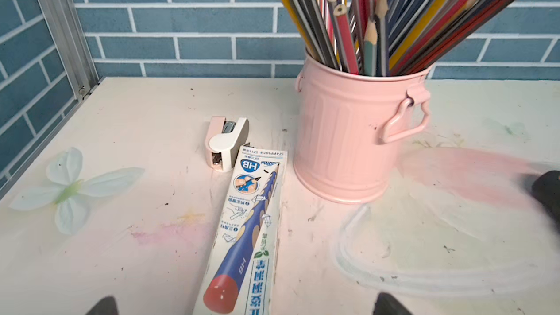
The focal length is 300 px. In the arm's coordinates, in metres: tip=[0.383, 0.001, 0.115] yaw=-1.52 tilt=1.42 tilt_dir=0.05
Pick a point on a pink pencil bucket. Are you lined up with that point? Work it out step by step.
Pink pencil bucket: pixel (354, 139)
Spot straight below the gripper: below the image
Offset right in the image ≈ 0.082 m
Offset up in the image ≈ 0.126 m
Image right, in the arm's axes = (cos(yaw), sin(yaw)) = (cos(-1.52), sin(-1.52)) = (0.051, -0.999)
Image up, in the arm's axes = (-sin(yaw), cos(yaw)) = (0.999, 0.051)
Move = offset right × image right + offset up × image up = 0.082 × (0.051, -0.999) + 0.126 × (0.999, 0.051) = (0.130, -0.075) m
Goal = tip + move = (0.383, 0.001) + (0.130, -0.075) = (0.513, -0.074) m
Length of the move = √(0.130² + (-0.075)²) = 0.150 m
Lined up (within 0.02 m)? 0.150 ≥ 0.02, so no
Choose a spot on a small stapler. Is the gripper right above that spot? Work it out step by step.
Small stapler: pixel (225, 142)
Spot straight below the gripper: below the image
Offset right in the image ≈ -0.018 m
Offset up in the image ≈ 0.177 m
Image right, in the arm's axes = (cos(yaw), sin(yaw)) = (cos(-1.52), sin(-1.52)) = (0.051, -0.999)
Image up, in the arm's axes = (-sin(yaw), cos(yaw)) = (0.999, 0.051)
Move = offset right × image right + offset up × image up = -0.018 × (0.051, -0.999) + 0.177 × (0.999, 0.051) = (0.176, 0.027) m
Goal = tip + move = (0.383, 0.001) + (0.176, 0.027) = (0.559, 0.028) m
Length of the move = √(0.176² + 0.027²) = 0.178 m
Lined up (within 0.02 m)? 0.178 ≥ 0.02, so no
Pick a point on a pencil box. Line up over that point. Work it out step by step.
Pencil box: pixel (240, 250)
Spot straight below the gripper: below the image
Offset right in the image ≈ -0.003 m
Offset up in the image ≈ 0.074 m
Image right, in the arm's axes = (cos(yaw), sin(yaw)) = (cos(-1.52), sin(-1.52)) = (0.051, -0.999)
Image up, in the arm's axes = (-sin(yaw), cos(yaw)) = (0.999, 0.051)
Move = offset right × image right + offset up × image up = -0.003 × (0.051, -0.999) + 0.074 × (0.999, 0.051) = (0.074, 0.007) m
Goal = tip + move = (0.383, 0.001) + (0.074, 0.007) = (0.457, 0.008) m
Length of the move = √(0.074² + 0.007²) = 0.074 m
Lined up to begin with (within 0.02 m)? 0.074 ≥ 0.02, so no
